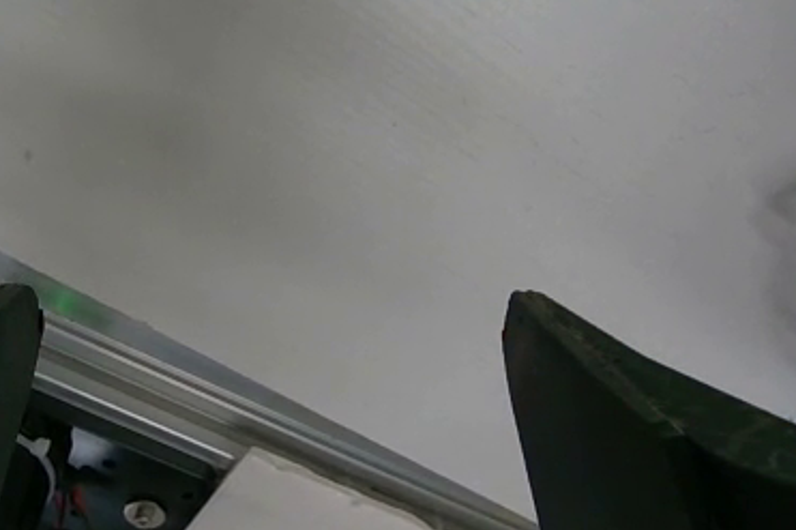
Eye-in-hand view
Would the hand remain short of the aluminium rail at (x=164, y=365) following a 6.4 in forward move along its axis? (yes/no)
No
Is the target, the aluminium rail, left or right of where the fingers are?
Left
